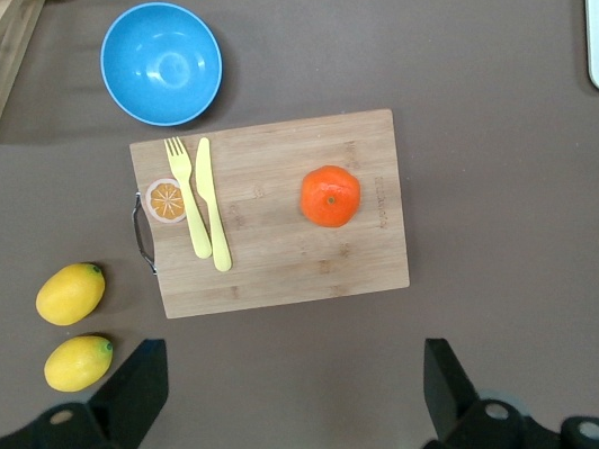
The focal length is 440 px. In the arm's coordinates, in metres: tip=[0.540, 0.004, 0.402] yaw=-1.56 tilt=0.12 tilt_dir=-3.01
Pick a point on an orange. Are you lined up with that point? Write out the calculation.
Orange: at (329, 189)
Going straight down, the gripper lands at: (311, 174)
Gap right in the image ≈ 0.020 m
Gap up in the image ≈ -0.013 m
Image right, in the arm's axes = (cos(yaw), sin(yaw)) = (cos(-1.56), sin(-1.56)) = (0.011, -1.000)
Image up, in the arm's axes = (-sin(yaw), cos(yaw)) = (1.000, 0.011)
Move = gap right × image right + gap up × image up = 0.020 × (0.011, -1.000) + (-0.013) × (1.000, 0.011) = (-0.013, -0.020) m
New position = tip + move = (0.540, 0.004) + (-0.013, -0.020) = (0.527, -0.016) m
Length of the move = √((-0.013)² + (-0.020)²) = 0.024 m
Lined up (within 0.02 m)? 0.024 ≥ 0.02, so no
